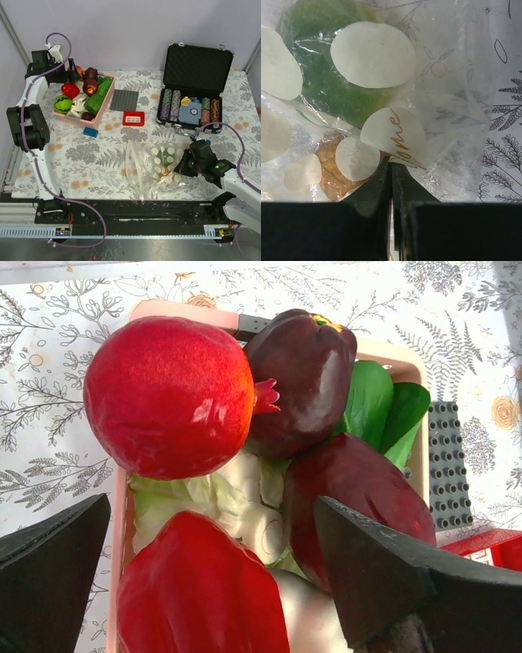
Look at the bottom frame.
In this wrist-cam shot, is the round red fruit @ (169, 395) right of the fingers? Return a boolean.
false
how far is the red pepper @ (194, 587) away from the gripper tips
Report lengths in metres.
0.034 m
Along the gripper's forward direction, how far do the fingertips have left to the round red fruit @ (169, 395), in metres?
0.018 m
